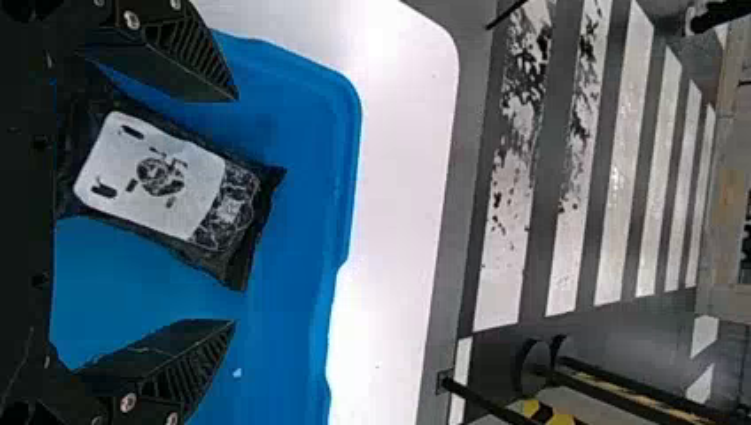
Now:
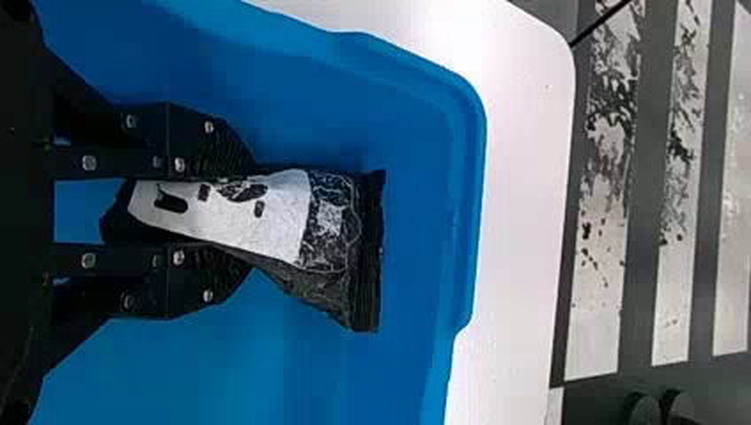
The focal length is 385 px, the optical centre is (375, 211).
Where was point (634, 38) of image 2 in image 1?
[547, 24]
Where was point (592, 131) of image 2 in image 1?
[506, 109]
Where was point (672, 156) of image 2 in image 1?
[572, 135]
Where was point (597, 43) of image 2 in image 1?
[514, 26]
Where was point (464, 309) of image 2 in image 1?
[341, 248]
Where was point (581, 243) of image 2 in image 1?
[492, 211]
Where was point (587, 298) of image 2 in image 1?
[494, 260]
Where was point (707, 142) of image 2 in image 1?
[601, 123]
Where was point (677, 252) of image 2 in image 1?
[572, 219]
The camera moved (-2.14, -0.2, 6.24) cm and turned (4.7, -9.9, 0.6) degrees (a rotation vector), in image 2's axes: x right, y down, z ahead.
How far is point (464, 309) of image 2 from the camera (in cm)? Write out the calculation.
Same point in image 1: (341, 248)
Lens distortion: small
With the camera's turn undone = (341, 248) rotated by (-4.7, 9.9, -0.6) degrees = (408, 280)
Disparity in x = 408 - 464 = -56 px
Pixels from centre = 408 - 375 = 33 px
Depth = (focal length × move right - pixels from centre × move ahead) / disparity = (385 × (-2.14) - 33 × 6.24) / (-56) = (-823.9 - 205.92) / (-56) = -1029.82 / (-56) = 18.4 cm
